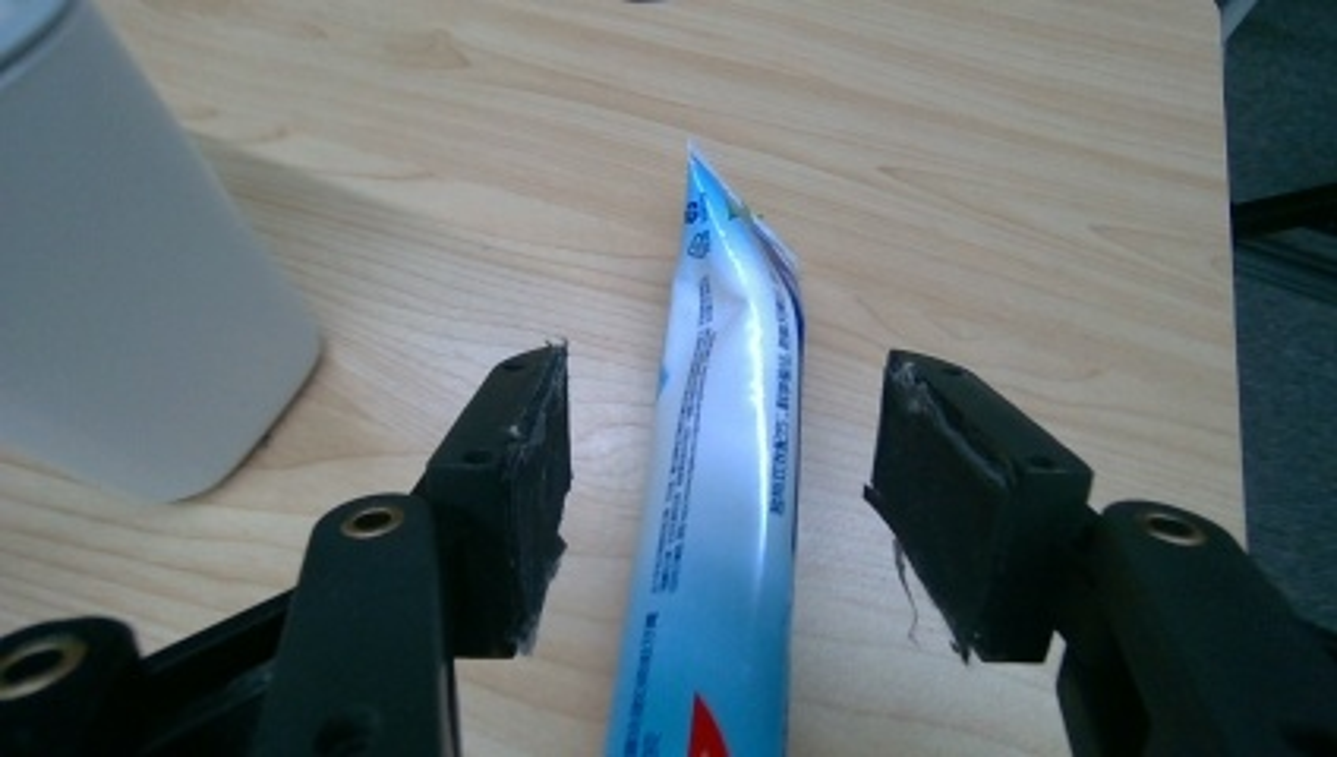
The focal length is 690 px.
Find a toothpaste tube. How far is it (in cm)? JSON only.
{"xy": [726, 474], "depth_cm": 15.1}
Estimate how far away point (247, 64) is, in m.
0.281
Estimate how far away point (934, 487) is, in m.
0.089
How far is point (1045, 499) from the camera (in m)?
0.073
